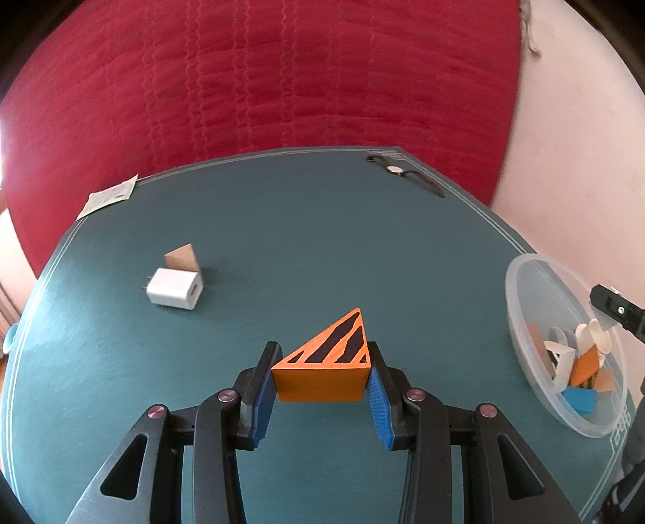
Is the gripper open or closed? The gripper is partly open, with its fingers around an orange and black striped block.
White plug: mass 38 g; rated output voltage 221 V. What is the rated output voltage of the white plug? 221 V
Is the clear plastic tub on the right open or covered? The clear plastic tub is open at the top.
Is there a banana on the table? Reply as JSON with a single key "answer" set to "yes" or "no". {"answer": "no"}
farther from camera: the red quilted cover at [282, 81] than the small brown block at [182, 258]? Yes
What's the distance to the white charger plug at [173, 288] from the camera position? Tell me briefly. Close to 175 millimeters.
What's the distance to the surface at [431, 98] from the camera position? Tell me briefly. The surface at [431, 98] sits about 476 millimeters away.
